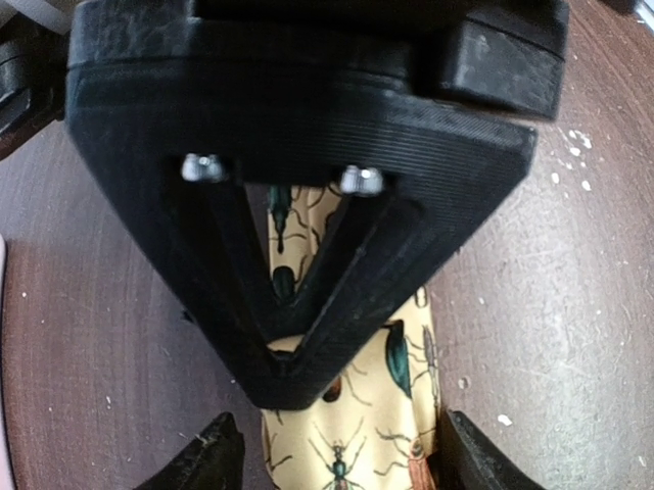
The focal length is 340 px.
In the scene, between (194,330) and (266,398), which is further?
(194,330)

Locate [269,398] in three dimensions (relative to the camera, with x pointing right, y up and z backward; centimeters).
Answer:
(-1.6, -3.4, -7.6)

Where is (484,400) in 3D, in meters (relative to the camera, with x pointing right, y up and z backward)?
(0.047, -0.046, -0.095)

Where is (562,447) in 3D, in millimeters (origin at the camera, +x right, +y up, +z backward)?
(74, -63, -84)

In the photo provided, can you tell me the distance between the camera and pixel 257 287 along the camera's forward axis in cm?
9.4

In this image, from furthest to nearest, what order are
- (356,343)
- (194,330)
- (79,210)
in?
(79,210) > (194,330) > (356,343)

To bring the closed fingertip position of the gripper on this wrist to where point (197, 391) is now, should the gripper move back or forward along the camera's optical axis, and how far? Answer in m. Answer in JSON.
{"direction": "forward", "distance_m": 0.023}

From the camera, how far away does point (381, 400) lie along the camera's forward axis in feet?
0.268

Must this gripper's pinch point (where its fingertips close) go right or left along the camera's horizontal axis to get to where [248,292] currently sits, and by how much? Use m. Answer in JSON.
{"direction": "left", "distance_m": 0.026}

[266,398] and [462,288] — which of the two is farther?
[462,288]

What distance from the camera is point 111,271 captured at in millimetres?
142

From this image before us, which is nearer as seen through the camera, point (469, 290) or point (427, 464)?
point (427, 464)

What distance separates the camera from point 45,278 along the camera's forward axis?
156 mm

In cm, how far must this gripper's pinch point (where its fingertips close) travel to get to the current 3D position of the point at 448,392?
3.6

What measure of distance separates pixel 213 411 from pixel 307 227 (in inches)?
3.04

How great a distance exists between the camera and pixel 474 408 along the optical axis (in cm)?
9.5

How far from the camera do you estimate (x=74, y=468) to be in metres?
0.120

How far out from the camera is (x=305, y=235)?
119 mm

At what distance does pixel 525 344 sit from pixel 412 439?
49 mm

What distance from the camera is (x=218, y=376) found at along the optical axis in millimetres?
116

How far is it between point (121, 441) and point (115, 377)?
0.030 metres

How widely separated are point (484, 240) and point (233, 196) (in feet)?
0.265

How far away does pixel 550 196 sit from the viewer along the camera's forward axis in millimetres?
107

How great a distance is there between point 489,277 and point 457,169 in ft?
0.242

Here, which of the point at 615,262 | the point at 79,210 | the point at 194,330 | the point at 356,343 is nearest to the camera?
the point at 356,343

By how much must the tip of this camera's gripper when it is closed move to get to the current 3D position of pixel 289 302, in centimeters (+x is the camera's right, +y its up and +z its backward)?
(-1.6, 3.7, -1.6)
